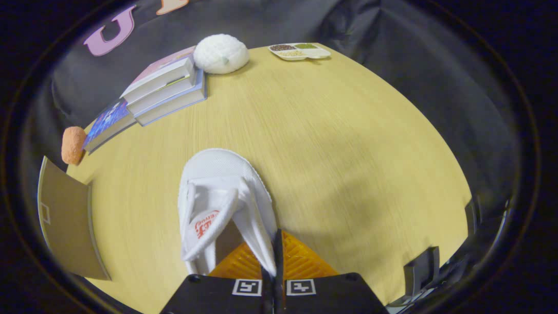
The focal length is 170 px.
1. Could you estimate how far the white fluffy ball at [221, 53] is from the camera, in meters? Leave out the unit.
0.298
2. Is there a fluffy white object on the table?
Yes, a fluffy white object sits beside the books.
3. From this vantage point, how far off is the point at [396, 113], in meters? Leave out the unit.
0.280
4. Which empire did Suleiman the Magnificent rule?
Suleiman the Magnificent ruled the Ottoman Empire.
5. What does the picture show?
A fisheye view of a light wooden table with a white slipper-like item at the gripper, plus books, a fluffy white object and a small divided tray near the far edge.
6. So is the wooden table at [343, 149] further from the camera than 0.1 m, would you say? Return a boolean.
True
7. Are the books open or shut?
Shut
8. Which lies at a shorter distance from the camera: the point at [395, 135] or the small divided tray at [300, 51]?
point at [395, 135]
